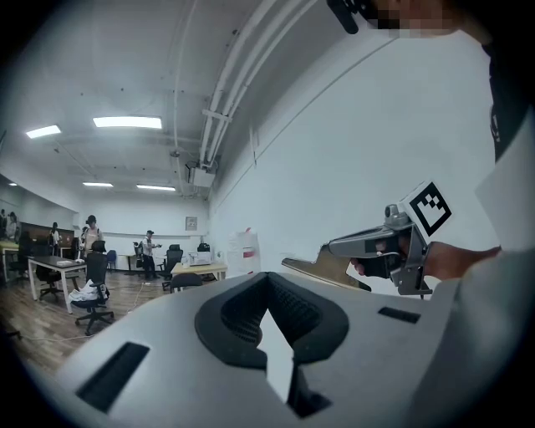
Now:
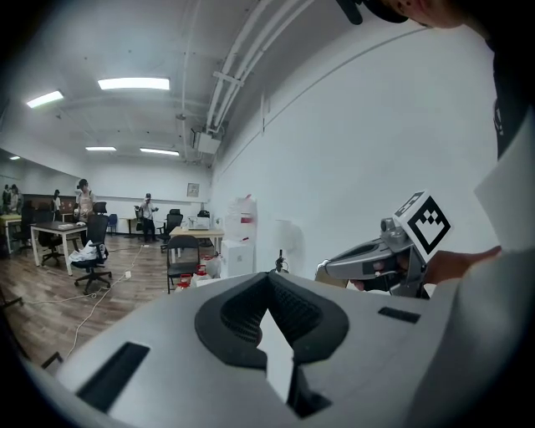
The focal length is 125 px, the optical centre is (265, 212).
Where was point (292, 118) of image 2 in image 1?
[282, 150]
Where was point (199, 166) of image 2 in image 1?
[196, 199]
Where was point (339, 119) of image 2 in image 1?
[328, 148]
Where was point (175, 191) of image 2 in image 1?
[173, 225]
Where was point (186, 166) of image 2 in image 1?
[183, 200]
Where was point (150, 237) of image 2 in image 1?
[151, 274]
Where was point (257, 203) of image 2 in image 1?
[258, 236]
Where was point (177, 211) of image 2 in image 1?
[177, 246]
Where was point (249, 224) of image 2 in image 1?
[252, 258]
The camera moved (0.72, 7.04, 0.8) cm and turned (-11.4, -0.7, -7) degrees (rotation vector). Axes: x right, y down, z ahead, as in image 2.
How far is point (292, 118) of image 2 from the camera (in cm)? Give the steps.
In image 1: (282, 150)
Lens distortion: too large to triangulate
Depth by eye ≈ 87.8 cm
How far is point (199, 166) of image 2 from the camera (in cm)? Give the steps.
In image 1: (196, 199)
Lens distortion: too large to triangulate
Depth by eye ≈ 473.5 cm
